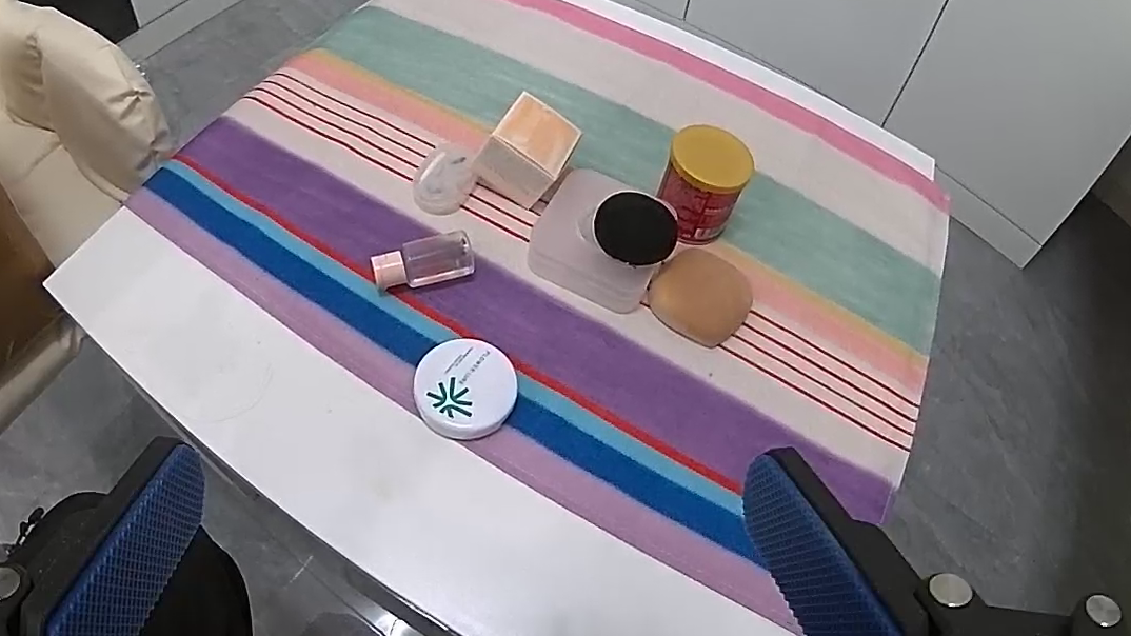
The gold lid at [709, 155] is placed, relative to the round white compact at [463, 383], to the right in this shot.
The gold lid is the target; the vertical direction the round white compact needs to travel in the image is up.
